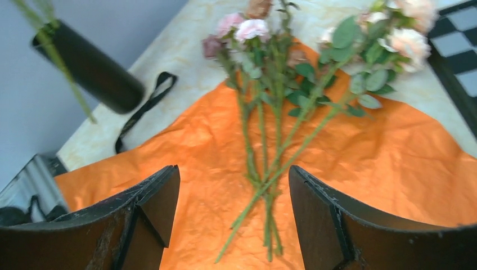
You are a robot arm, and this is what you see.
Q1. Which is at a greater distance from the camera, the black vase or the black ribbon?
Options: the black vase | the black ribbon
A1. the black ribbon

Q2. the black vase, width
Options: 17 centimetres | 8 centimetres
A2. 8 centimetres

